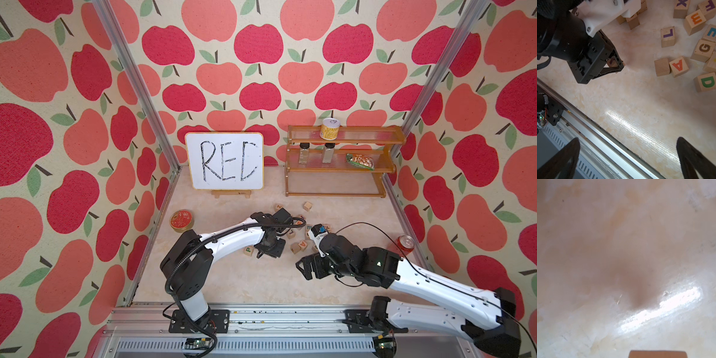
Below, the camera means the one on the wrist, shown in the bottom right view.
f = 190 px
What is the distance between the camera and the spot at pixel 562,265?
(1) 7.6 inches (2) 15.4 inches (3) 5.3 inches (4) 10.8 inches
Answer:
(3)
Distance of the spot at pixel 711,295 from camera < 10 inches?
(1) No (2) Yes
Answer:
(2)
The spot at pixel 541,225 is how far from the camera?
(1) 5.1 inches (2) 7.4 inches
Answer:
(1)
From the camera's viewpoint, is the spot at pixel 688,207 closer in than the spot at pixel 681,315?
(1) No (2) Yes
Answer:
(2)
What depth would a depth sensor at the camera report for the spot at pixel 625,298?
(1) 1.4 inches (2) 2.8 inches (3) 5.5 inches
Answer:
(3)
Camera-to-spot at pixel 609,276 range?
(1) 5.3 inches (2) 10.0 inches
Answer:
(1)
